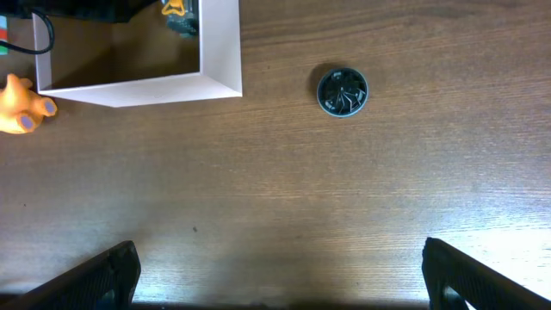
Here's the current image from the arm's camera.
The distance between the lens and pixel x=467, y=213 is 28.9 centimetres.
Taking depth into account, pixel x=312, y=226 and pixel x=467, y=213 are 16.2 centimetres apart.
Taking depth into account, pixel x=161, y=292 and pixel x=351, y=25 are 41.3 centimetres apart.
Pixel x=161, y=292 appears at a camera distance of 37.5 centimetres.
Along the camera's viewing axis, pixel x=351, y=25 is 31.1 centimetres out.
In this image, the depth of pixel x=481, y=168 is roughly 28.5 centimetres.
